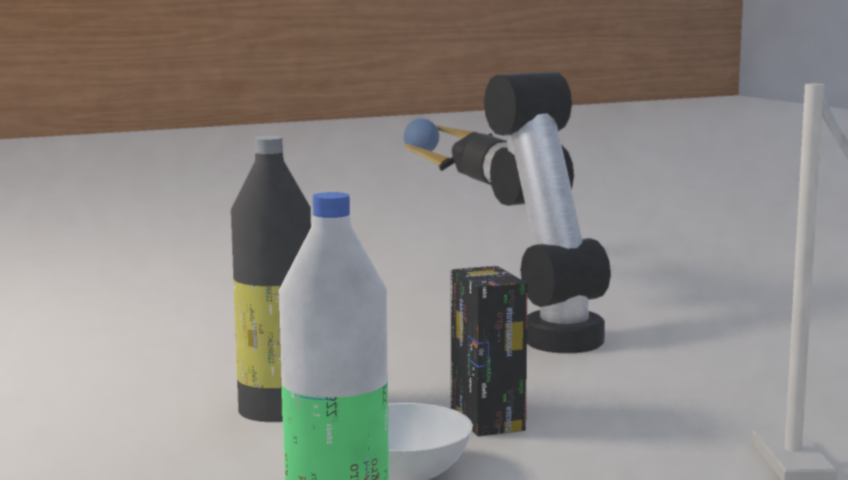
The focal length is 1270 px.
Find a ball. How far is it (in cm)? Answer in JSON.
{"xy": [422, 134], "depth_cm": 196.9}
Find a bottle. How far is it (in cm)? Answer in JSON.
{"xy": [334, 354], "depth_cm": 100.5}
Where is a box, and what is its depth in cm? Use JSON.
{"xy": [489, 348], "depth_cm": 133.9}
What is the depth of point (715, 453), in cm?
130.6
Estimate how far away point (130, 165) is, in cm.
328.1
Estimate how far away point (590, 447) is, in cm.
132.5
